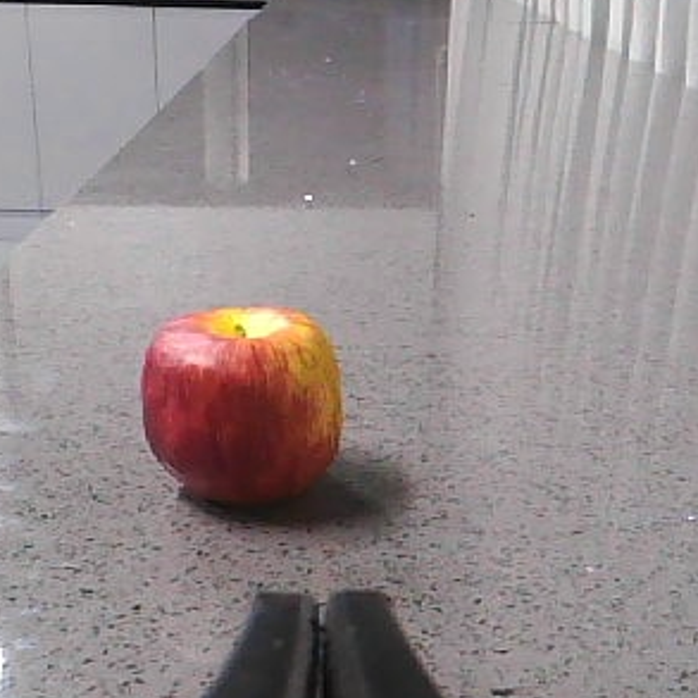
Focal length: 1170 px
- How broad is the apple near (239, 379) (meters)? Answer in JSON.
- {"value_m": 0.069}
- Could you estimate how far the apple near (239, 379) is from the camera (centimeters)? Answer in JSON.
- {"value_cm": 38.9}
